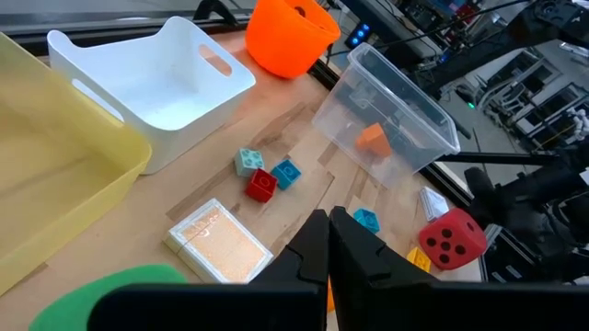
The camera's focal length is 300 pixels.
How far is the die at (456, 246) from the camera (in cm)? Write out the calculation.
Real span: about 8.3 cm
Opposite edges: (438, 219), (467, 262)
Apparent span = sqrt((467 - 438)^2 + (262 - 219)^2) = 52 px
Distance = focal length * real span / apparent span = 300 * 8.3 / 52 = 47.9 cm
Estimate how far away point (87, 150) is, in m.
0.291
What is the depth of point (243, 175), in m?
0.390
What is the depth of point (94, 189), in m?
0.274
